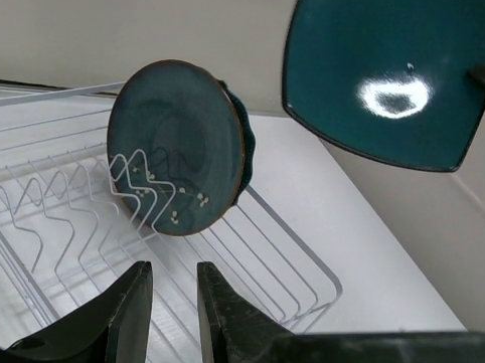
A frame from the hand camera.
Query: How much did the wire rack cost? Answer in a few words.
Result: Can't tell from the photo
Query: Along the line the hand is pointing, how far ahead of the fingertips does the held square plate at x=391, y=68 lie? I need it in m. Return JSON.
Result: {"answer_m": 0.211}
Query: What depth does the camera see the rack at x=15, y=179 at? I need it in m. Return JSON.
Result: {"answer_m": 0.512}
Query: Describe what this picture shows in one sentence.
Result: A black gripper points toward a white wire dish rack holding dark round plates on a white surface, with a dark green, squarish plate at the upper right.
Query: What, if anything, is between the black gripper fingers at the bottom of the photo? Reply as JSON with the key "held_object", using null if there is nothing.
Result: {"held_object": null}
